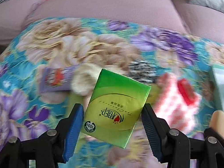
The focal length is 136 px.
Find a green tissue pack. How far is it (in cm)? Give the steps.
Pixel: (115, 108)
Opposite edges: (90, 99), (138, 118)
Size in the image = √((138 − 90)² + (118 − 99)²) = 52 px
True size ≈ 4.6 cm
Distance = focal length × true size ÷ size in the image = 136 × 4.6 ÷ 52 = 12.0 cm
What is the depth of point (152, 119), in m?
0.091
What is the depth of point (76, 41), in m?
0.366
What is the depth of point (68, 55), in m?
0.331
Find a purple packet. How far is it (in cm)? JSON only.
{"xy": [54, 79], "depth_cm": 26.3}
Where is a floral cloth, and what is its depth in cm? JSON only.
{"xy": [0, 96], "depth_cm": 24.8}
